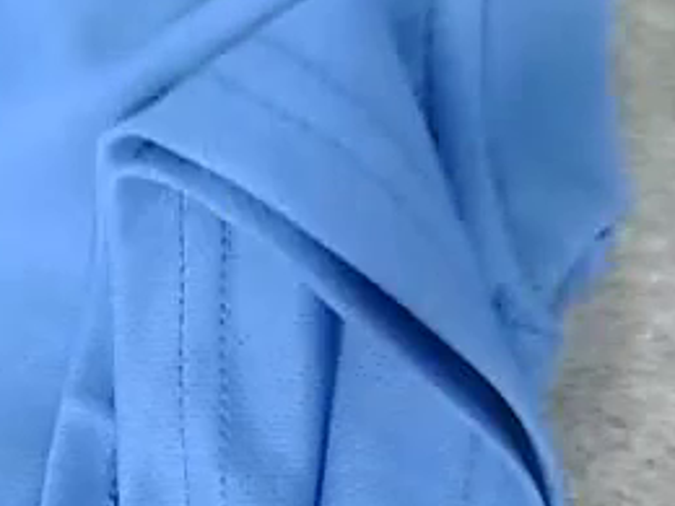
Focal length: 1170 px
The z-distance from the camera to the surface at x=97, y=58 is 0.179 m.
The z-distance from the camera to the surface at x=580, y=138 is 0.187 m.
The z-distance from the camera to the surface at x=637, y=341 is 0.207 m.
The z-distance from the camera to the surface at x=94, y=473 is 0.181 m.
The z-distance from the camera to the surface at x=626, y=206 is 0.203 m.
